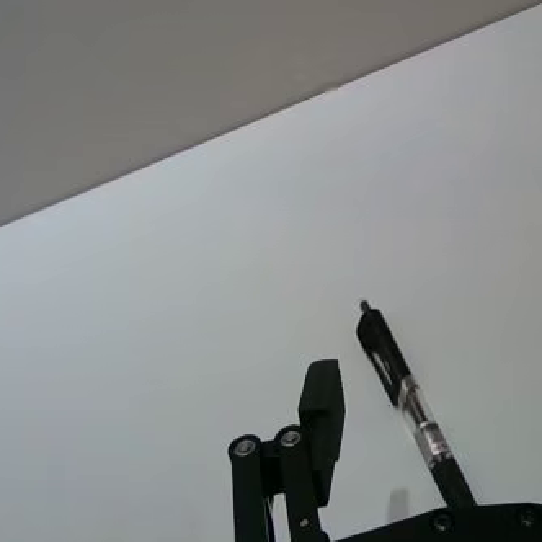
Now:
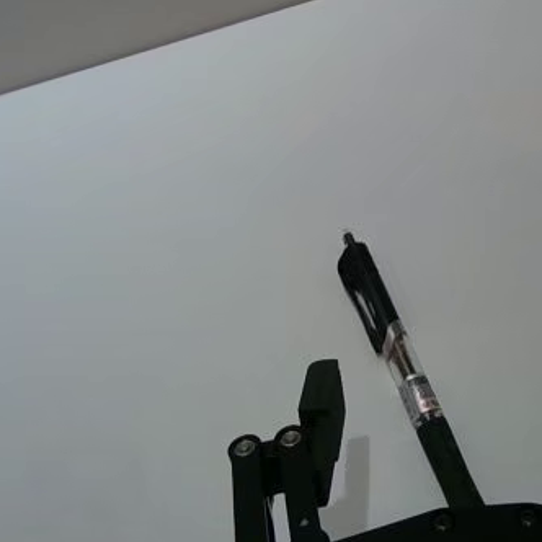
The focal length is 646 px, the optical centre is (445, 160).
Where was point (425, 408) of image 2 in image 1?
[436, 451]
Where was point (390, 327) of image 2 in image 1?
[404, 381]
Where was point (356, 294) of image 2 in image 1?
[374, 355]
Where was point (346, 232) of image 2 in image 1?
[362, 301]
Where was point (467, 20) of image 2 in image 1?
[460, 98]
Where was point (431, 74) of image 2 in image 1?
[430, 150]
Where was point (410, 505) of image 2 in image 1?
hidden
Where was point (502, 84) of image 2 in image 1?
[493, 154]
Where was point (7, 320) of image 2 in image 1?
[76, 400]
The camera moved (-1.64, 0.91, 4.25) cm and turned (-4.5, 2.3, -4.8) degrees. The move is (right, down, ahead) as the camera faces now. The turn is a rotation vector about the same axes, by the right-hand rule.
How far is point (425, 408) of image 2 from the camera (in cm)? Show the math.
Same point in image 1: (436, 451)
Lens distortion: small
Corrected for the turn = (436, 451) rotated by (4.5, -2.3, 4.8) degrees = (389, 390)
Parallax in x = 389 − 425 = -36 px
Pixels from centre = 389 − 445 = -56 px
Depth = (focal length × move right − pixels from centre × move ahead) / parallax = (646 × (-1.64) − (-56) × 4.25) / (-36) = (-1059.44 − (-238)) / (-36) = -821.44 / (-36) = 22.8 cm
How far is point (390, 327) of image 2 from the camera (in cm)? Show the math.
Same point in image 1: (404, 381)
Lens distortion: small
Corrected for the turn = (404, 381) rotated by (4.5, -2.3, 4.8) degrees = (363, 321)
Parallax in x = 363 − 390 = -27 px
Pixels from centre = 363 − 445 = -82 px
Depth = (focal length × move right − pixels from centre × move ahead) / parallax = (646 × (-1.64) − (-82) × 4.25) / (-27) = (-1059.44 − (-348.5)) / (-27) = -710.94 / (-27) = 26.3 cm
